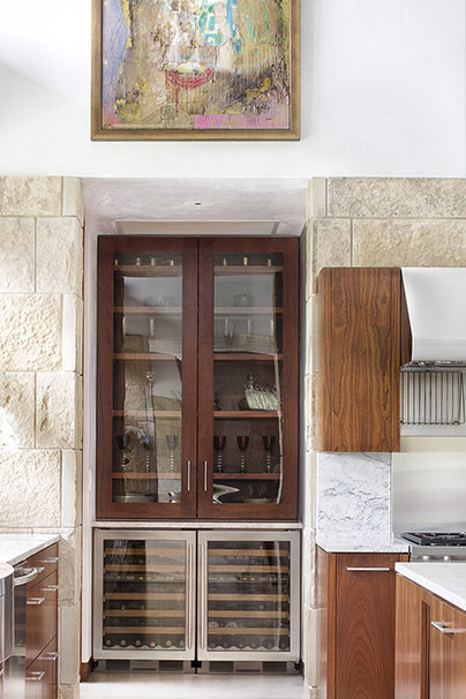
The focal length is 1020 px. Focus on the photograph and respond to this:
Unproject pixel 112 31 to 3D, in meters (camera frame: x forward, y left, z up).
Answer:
(4.74, 0.56, 1.46)

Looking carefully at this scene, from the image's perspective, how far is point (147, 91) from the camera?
474 centimetres

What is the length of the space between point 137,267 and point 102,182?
110cm

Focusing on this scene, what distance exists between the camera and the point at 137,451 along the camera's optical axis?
5750 mm

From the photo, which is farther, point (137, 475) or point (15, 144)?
point (137, 475)

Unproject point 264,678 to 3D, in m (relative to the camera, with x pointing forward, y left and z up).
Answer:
(5.52, -0.17, -1.79)

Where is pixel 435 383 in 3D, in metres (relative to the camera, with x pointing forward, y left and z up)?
(4.68, -0.92, -0.16)

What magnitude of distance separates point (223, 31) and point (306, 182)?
0.79 metres

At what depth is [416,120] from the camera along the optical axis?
4.77 meters

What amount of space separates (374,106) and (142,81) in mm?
1076

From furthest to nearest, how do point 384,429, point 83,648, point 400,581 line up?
point 83,648 > point 384,429 > point 400,581

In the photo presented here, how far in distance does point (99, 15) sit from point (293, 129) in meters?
1.03

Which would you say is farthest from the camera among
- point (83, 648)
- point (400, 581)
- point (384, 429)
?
point (83, 648)

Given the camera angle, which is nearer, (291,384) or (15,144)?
(15,144)

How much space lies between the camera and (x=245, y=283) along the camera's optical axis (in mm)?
5865

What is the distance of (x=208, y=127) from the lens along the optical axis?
475 centimetres

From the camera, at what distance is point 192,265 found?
5.84 metres

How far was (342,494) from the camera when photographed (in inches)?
183

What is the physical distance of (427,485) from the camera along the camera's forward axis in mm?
4812

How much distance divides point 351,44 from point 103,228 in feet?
5.68

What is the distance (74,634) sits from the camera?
464 cm

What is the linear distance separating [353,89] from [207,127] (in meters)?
0.70

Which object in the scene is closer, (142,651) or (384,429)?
(384,429)
